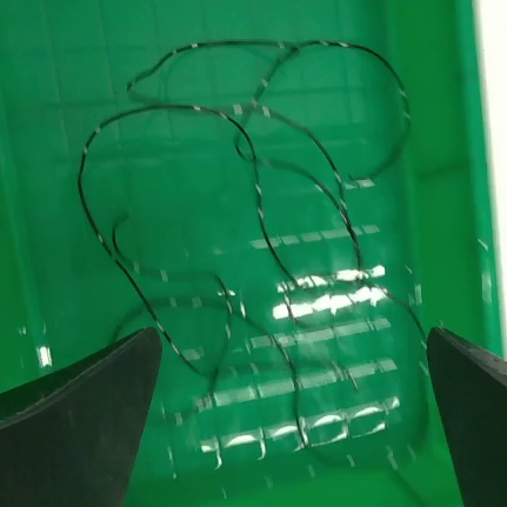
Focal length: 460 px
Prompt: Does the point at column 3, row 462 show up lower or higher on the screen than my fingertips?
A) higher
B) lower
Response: B

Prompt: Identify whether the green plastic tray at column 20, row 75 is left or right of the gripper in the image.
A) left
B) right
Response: A

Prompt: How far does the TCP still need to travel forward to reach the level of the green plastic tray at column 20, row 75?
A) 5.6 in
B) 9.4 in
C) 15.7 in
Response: A

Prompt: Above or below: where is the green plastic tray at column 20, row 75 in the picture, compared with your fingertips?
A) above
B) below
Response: A

